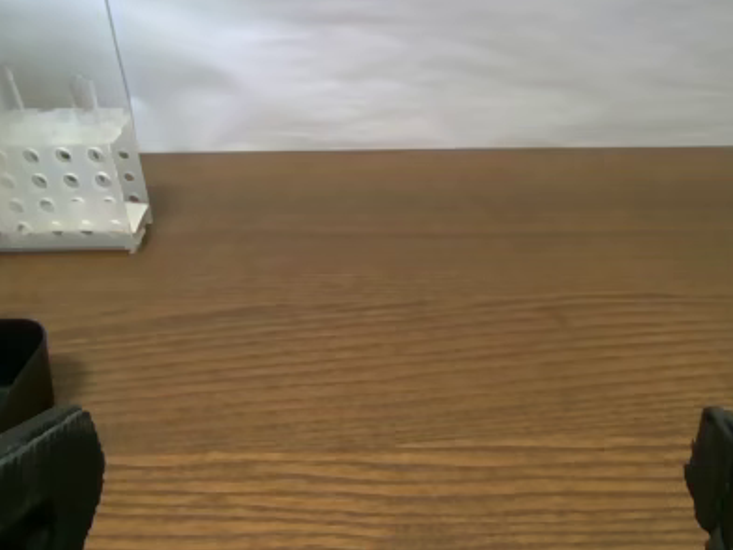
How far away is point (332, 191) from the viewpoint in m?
0.549

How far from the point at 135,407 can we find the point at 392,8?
0.407 metres

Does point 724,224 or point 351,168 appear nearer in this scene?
point 724,224

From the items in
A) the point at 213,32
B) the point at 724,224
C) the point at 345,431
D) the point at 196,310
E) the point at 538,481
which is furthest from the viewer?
the point at 213,32

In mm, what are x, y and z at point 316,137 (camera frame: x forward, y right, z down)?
(618, -50, -140)

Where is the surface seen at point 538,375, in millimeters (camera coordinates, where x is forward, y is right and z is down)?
(350, 100, 58)

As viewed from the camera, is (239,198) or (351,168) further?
(351,168)

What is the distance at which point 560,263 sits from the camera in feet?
1.469

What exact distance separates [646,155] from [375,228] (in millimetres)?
318

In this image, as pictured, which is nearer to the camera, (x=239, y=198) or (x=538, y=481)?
(x=538, y=481)

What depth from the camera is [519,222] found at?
1.637 ft

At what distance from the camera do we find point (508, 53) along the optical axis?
57.3cm

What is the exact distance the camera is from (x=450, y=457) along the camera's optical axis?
0.302 metres

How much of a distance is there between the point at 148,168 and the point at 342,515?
423mm

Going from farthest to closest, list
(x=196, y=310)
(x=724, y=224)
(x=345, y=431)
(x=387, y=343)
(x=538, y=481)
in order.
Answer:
(x=724, y=224), (x=196, y=310), (x=387, y=343), (x=345, y=431), (x=538, y=481)

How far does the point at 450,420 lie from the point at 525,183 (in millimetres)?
304

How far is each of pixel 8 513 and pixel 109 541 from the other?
21.7 cm

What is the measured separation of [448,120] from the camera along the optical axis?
0.611 m

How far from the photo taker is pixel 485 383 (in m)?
0.345

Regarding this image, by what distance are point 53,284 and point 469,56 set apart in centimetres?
40.8

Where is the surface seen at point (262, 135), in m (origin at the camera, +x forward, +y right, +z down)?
(0.614, -0.104, -0.141)

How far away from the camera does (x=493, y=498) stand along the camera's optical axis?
0.926 feet

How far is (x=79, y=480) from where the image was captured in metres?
0.093
